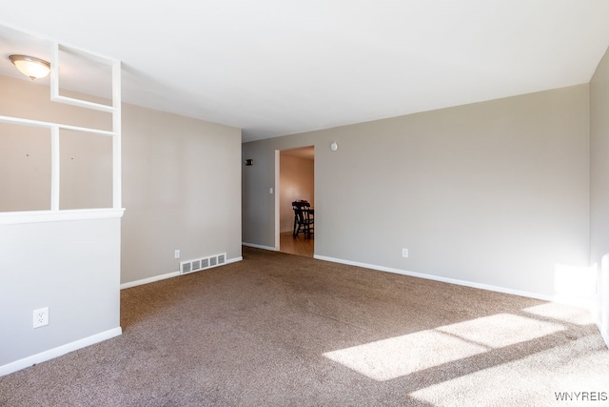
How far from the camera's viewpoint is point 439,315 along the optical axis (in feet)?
8.97

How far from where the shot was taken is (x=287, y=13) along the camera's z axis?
182 cm

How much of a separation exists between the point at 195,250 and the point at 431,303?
3.25 meters

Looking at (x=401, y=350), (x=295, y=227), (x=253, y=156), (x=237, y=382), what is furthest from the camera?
(x=295, y=227)

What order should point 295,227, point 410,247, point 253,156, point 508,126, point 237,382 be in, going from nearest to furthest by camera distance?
1. point 237,382
2. point 508,126
3. point 410,247
4. point 253,156
5. point 295,227

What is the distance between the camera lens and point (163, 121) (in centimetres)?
389

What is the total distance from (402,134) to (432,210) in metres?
1.13

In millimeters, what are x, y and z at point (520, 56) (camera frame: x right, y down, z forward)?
(1778, -1209, 2379)

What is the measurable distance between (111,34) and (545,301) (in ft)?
15.2

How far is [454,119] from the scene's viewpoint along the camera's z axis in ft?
12.0

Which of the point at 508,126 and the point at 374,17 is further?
the point at 508,126

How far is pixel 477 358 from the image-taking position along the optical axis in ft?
6.55

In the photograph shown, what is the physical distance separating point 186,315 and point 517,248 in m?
3.63

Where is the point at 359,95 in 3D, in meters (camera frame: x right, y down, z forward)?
(0.63, -1.24, 3.31)

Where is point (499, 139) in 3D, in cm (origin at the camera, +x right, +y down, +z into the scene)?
(227, -74, 336)

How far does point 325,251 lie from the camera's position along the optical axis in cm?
496

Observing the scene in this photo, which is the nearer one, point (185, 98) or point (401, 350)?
point (401, 350)

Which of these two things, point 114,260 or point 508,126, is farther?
point 508,126

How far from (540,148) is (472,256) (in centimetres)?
142

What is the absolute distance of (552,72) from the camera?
2686mm

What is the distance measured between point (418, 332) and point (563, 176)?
231cm

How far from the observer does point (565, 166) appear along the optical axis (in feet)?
9.86

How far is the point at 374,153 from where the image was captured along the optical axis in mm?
4383
